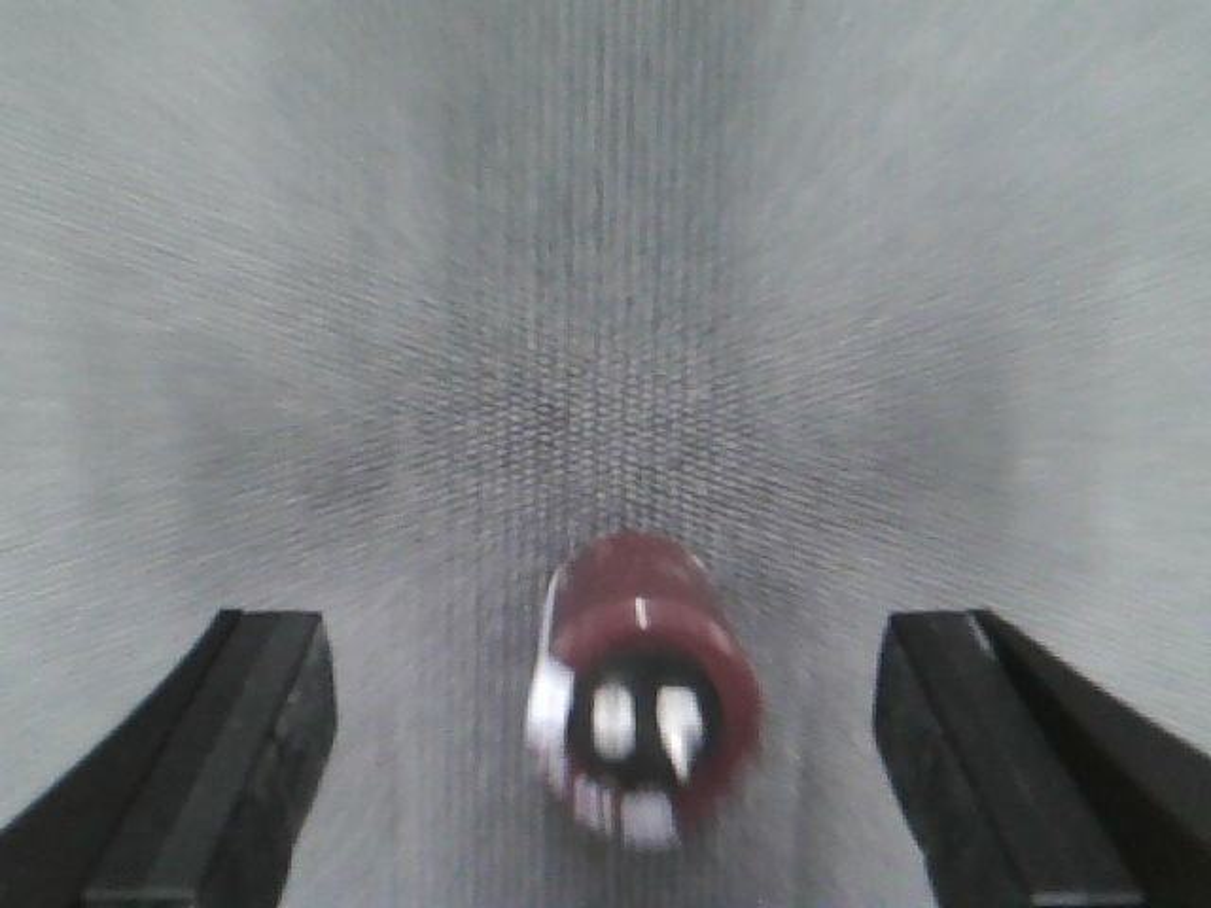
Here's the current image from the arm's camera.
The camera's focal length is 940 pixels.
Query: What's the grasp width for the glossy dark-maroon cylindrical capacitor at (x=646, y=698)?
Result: About 3.1 cm.
